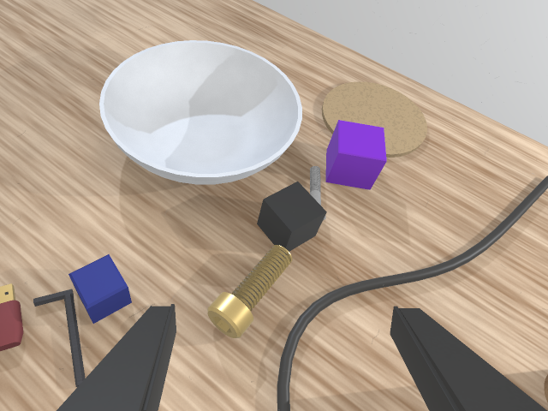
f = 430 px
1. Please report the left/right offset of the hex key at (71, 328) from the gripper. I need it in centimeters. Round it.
Approximately 11 centimeters left.
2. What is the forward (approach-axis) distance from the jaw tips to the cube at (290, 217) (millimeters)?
Looks like 162 millimeters.
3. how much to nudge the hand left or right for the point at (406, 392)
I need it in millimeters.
Just about 84 millimeters right.
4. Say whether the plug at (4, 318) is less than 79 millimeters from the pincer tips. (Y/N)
N.
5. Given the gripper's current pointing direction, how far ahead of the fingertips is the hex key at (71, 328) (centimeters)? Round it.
Around 11 centimeters to go.
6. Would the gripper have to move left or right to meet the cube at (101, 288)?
Left, I think.
